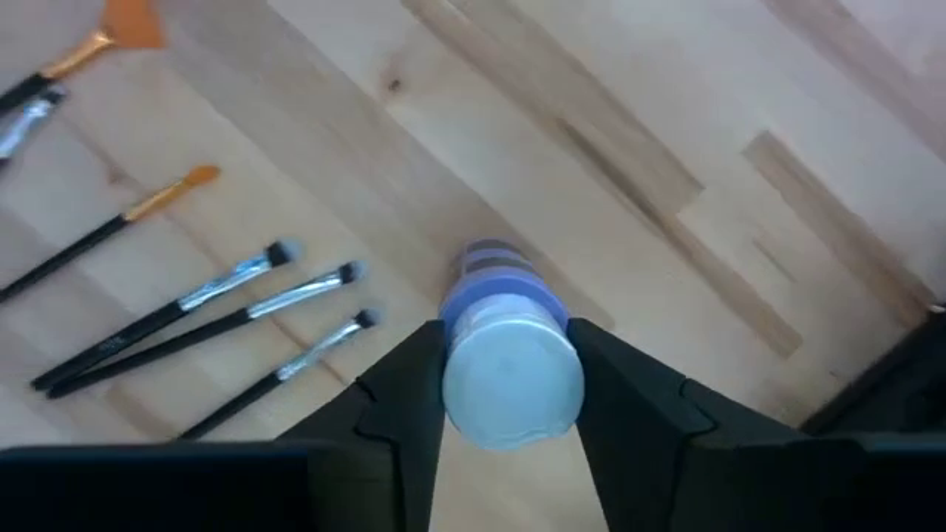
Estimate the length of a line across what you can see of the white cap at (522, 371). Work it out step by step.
Real size ≈ 2.5 cm
Edges: (445, 371), (581, 371)
Size in pixels = 581 - 445 = 136 px
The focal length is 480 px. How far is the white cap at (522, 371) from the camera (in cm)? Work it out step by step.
Depth = focal length * real size / size in pixels = 480 * 2.5 / 136 = 8.8 cm
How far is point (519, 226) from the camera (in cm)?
18.4
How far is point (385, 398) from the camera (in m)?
0.068
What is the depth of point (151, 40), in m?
0.180
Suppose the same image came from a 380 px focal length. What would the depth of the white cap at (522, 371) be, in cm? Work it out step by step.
Depth = focal length * real size / size in pixels = 380 * 2.5 / 136 = 7.0 cm
